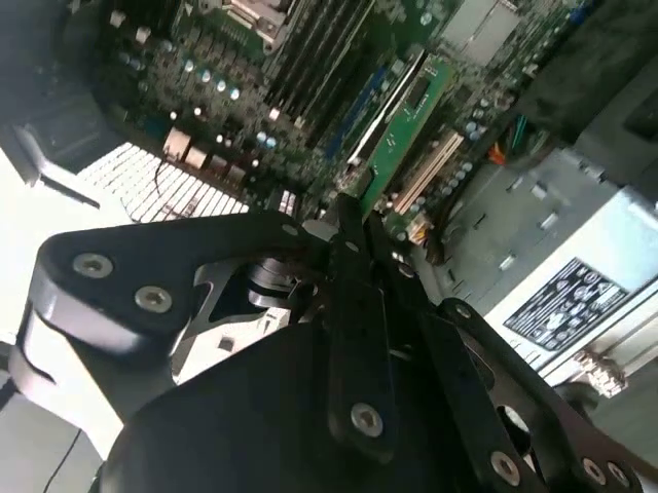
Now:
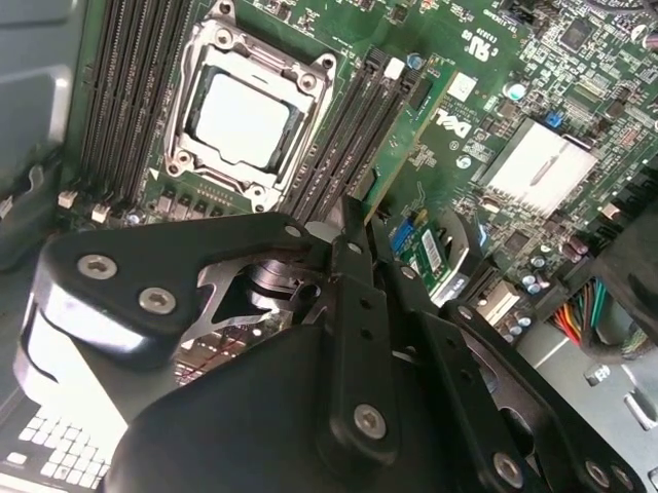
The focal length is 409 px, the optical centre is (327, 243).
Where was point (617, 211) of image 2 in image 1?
[535, 67]
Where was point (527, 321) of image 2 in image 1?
[469, 167]
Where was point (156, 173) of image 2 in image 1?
[190, 8]
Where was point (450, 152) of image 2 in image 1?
[417, 9]
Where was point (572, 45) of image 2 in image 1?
out of view
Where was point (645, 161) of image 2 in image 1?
[556, 29]
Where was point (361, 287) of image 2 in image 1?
on the gripper
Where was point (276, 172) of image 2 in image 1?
[285, 12]
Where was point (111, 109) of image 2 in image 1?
out of view
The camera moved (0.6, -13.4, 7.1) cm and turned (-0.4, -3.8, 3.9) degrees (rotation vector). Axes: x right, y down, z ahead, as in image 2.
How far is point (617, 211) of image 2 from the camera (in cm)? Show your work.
Match in image 1: (535, 67)
Lens distortion: small
With the camera's turn undone = (535, 67) rotated by (0.4, 3.8, -3.9) degrees = (558, 42)
Disparity in y = 42 - 211 = -169 px
Pixels from centre = 42 - 243 = -201 px
Depth = (focal length * move down - pixels from centre * move ahead) / disparity = (409 * (-13.4) - (-201) * 7.1) / (-169) = (-5480.6 - (-1427.1)) / (-169) = -4053.5 / (-169) = 24.0 cm
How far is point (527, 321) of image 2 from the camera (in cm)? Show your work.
Match in image 1: (469, 167)
Lens distortion: small
With the camera's turn undone = (469, 167) rotated by (0.4, 3.8, -3.9) degrees = (495, 151)
Disparity in y = 151 - 321 = -170 px
Pixels from centre = 151 - 243 = -92 px
Depth = (focal length * move down - pixels from centre * move ahead) / disparity = (409 * (-13.4) - (-92) * 7.1) / (-170) = (-5480.6 - (-653.2)) / (-170) = -4827.4 / (-170) = 28.4 cm
